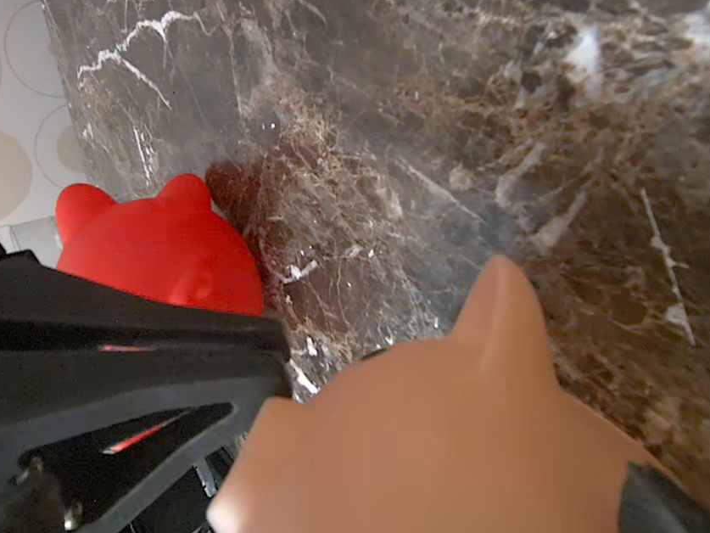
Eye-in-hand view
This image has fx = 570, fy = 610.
Between the spot at column 253, row 358 and the spot at column 276, row 95, the one more in the foreground is the spot at column 253, row 358.
The camera sees the spot at column 628, row 121 at a depth of 12.7 cm.
Of the spot at column 412, row 79 and the spot at column 284, row 60, the one in front from the camera's view is the spot at column 412, row 79.
The camera is separated from the spot at column 677, row 40 by 11.2 cm.
